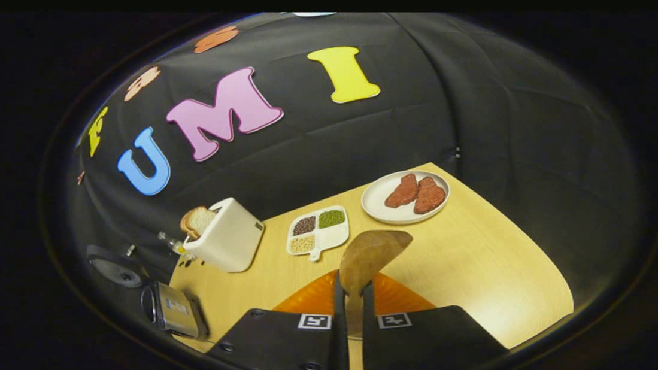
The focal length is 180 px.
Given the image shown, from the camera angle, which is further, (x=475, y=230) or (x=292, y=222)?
(x=292, y=222)

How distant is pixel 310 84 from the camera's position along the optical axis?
0.419 m

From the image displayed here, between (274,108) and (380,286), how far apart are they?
1.683ft

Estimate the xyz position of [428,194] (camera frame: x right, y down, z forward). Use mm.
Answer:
(190, 15, 312)

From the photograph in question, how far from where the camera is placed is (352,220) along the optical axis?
1.178 feet

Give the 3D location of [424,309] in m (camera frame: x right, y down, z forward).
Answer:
(0.049, 0.073, 0.063)

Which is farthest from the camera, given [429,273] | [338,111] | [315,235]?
[338,111]

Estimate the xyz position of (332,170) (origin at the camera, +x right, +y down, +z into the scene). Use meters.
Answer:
(0.010, -0.052, 0.566)

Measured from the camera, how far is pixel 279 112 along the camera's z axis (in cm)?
45.4

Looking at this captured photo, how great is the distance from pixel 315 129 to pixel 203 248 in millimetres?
446

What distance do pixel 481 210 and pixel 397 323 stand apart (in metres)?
0.299

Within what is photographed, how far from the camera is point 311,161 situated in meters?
0.546

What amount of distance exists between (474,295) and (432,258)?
0.096 m

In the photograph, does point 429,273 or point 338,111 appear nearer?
point 429,273

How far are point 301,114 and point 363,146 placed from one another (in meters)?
0.217

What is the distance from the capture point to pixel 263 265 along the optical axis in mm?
352

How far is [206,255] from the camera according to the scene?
0.305 meters

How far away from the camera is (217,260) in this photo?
314mm

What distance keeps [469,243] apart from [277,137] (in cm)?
53.0

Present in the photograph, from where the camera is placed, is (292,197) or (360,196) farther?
(292,197)

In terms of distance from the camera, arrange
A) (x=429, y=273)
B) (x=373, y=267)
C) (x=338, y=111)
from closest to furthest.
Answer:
(x=373, y=267), (x=429, y=273), (x=338, y=111)

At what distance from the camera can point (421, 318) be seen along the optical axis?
5.0 centimetres

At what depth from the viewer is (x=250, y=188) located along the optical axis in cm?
56.7
